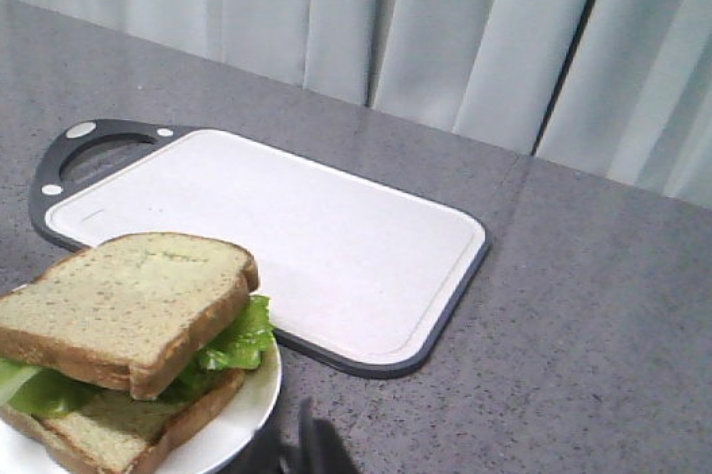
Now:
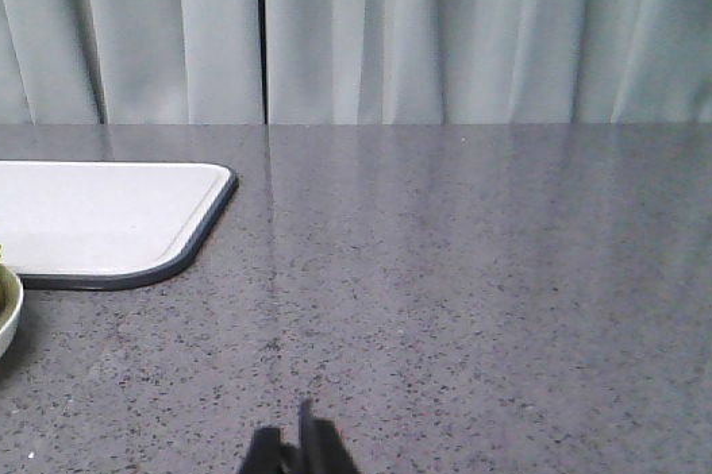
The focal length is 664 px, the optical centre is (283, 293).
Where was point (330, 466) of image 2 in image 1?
on the gripper
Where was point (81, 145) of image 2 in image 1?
[344, 134]
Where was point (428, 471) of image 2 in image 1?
out of view
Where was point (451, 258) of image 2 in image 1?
[699, 455]
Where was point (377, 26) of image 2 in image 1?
[702, 91]
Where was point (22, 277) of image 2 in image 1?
[277, 335]
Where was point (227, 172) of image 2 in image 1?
[482, 233]
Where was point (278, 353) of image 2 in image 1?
out of view
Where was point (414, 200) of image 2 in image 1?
[675, 341]
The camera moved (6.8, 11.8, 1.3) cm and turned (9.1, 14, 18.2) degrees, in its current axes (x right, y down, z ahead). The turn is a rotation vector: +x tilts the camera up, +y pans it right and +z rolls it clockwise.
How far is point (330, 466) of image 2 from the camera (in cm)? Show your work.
In image 1: it moves with the camera, so can't triangulate
Depth ≈ 9.6 cm
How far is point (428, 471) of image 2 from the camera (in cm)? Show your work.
In image 1: out of view, so can't triangulate
Depth ≈ 25.0 cm
